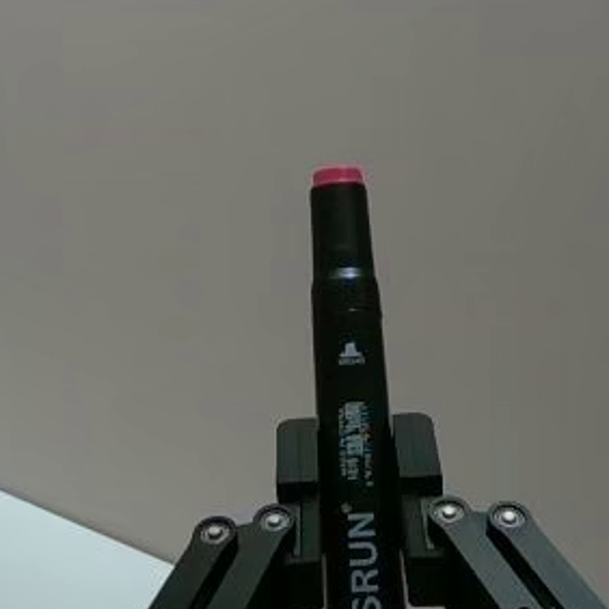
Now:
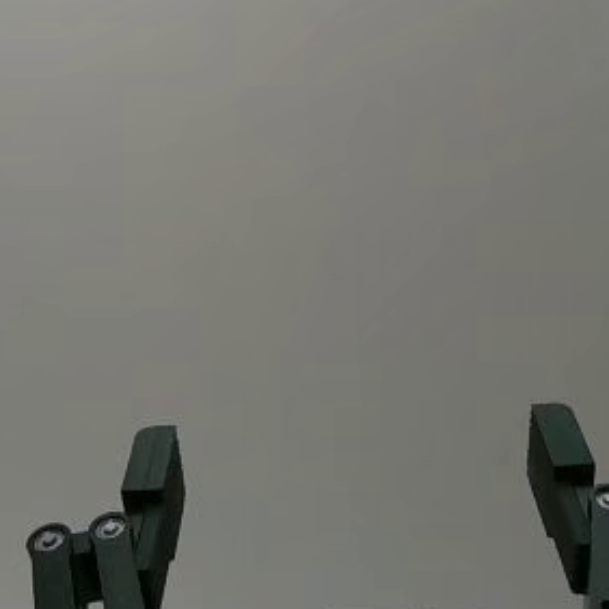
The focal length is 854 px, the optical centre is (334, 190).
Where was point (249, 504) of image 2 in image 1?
[180, 273]
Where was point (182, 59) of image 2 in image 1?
out of view
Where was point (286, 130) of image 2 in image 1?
out of view
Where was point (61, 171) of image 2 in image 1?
out of view
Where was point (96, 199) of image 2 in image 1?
out of view
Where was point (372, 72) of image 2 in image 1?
out of view
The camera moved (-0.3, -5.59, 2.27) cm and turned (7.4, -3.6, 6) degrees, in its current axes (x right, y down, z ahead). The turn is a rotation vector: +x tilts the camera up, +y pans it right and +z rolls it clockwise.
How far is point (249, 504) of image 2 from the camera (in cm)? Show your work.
Same point in image 1: (180, 273)
Lens distortion: small
With the camera's turn undone = (180, 273) rotated by (-7.4, 3.6, -6) degrees = (247, 398)
Shift in y = 398 - 504 = -106 px
Pixels from centre = 398 - 190 = 208 px
Depth = (focal length * move down - pixels from centre * move ahead) / shift = (854 * (-5.59) - 208 * 2.27) / (-106) = (-4773.86 - 472.16) / (-106) = -5246.02 / (-106) = 49.5 cm
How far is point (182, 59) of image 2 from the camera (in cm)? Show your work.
Same point in image 1: out of view, so can't triangulate
Estimated depth ~ 48.6 cm
